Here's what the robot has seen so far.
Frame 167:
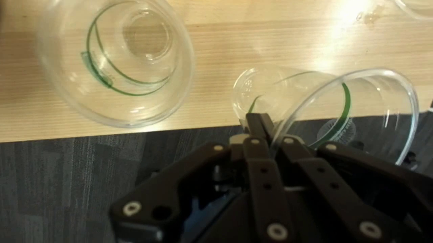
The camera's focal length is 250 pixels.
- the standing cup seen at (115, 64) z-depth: 28.3 centimetres
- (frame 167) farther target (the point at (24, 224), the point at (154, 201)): the point at (24, 224)
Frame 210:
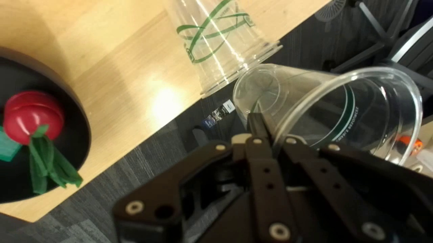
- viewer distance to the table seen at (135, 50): 29.6 centimetres
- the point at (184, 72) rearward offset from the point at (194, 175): 23.2 centimetres
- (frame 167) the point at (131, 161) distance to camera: 127.9 centimetres
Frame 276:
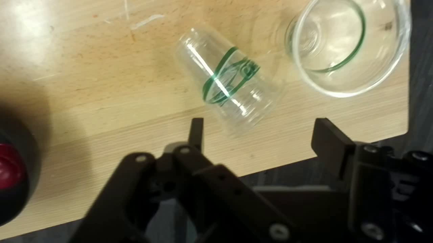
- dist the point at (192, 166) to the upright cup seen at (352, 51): 32.2 centimetres
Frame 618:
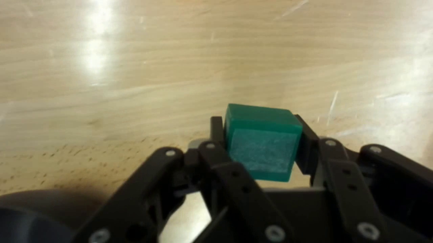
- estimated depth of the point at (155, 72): 20.8 centimetres
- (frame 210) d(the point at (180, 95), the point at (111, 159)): 13.9 centimetres
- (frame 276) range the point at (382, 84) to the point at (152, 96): 32.1 centimetres
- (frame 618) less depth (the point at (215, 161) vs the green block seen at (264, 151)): the point at (215, 161)
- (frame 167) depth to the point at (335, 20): 28.1 centimetres
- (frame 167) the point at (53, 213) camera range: 141.3 centimetres
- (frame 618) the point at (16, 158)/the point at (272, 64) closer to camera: the point at (272, 64)
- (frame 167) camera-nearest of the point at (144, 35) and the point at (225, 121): the point at (144, 35)
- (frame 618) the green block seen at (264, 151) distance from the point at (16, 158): 24.4 centimetres
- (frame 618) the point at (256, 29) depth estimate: 19.4 centimetres
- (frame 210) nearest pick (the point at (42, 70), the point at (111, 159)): the point at (42, 70)
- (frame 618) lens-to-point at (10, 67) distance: 22.2 centimetres
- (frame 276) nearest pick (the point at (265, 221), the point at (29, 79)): the point at (265, 221)
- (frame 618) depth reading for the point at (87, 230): 7.4 centimetres
